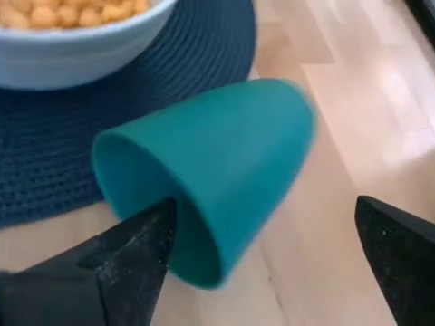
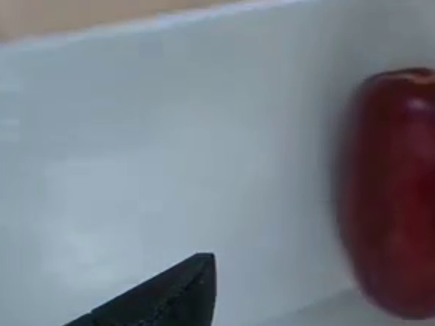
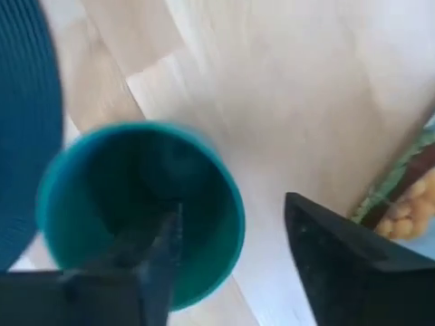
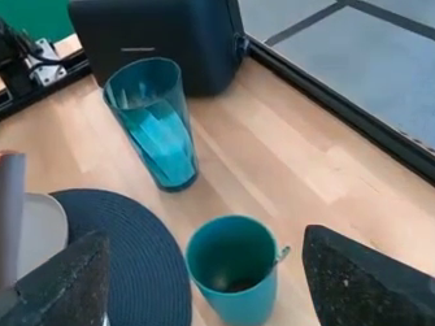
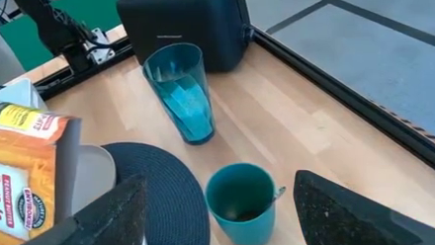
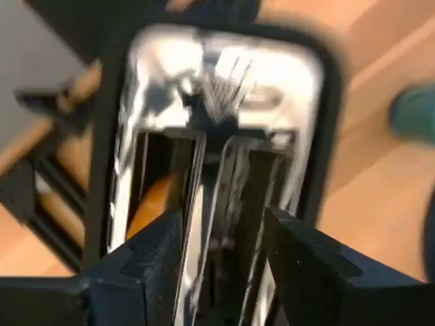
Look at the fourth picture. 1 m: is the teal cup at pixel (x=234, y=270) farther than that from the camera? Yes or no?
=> no
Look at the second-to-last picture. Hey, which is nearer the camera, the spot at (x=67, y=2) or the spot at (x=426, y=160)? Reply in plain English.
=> The spot at (x=426, y=160) is the nearer one.
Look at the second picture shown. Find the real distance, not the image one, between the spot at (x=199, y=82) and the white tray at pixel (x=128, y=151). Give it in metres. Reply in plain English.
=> Best guess: 0.034 m.
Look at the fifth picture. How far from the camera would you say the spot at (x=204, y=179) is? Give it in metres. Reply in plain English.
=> Estimated at 0.505 m.
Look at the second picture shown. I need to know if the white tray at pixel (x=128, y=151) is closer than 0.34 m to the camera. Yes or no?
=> yes
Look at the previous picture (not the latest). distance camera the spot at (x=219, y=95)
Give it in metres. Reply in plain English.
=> 0.631 m from the camera.
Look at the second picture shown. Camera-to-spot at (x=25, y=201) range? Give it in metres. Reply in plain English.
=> Around 0.171 m.
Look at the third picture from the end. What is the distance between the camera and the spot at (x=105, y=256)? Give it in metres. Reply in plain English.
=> Somewhere near 0.095 m.
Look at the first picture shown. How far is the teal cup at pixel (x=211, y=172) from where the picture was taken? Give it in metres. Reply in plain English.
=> 0.108 m.
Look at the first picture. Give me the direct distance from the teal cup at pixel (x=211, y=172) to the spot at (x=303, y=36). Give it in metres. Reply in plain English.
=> That's roughly 0.231 m.
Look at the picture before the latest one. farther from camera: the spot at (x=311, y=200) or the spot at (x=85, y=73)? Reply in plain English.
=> The spot at (x=85, y=73) is farther.
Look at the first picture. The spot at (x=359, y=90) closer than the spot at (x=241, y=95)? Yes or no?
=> no
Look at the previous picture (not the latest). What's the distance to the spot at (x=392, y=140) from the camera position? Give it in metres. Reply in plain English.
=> Close to 0.486 m.
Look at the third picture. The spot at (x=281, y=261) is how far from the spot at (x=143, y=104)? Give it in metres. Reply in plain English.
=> About 0.153 m apart.
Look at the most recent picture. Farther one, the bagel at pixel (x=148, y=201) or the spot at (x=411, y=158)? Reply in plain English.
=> The spot at (x=411, y=158), I'd say.
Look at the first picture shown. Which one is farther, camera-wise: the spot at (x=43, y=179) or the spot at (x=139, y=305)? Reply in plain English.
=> The more distant is the spot at (x=43, y=179).
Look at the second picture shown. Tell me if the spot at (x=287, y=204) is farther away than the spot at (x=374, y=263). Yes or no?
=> yes
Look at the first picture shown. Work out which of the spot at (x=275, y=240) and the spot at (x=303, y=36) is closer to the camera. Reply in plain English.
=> The spot at (x=275, y=240) sits closer.
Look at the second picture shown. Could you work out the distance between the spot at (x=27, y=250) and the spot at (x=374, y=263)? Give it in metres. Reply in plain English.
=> It comes to 0.118 m.
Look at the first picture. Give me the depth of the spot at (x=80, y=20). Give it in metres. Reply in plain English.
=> Roughly 0.164 m from the viewpoint.
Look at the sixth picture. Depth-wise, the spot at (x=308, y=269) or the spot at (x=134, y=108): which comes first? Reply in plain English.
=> Going with the spot at (x=308, y=269).
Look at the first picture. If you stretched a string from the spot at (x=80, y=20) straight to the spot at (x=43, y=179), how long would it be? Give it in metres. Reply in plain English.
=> About 0.087 m, straight-line.
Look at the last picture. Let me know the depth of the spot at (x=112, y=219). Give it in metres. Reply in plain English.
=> I'd say 0.155 m.
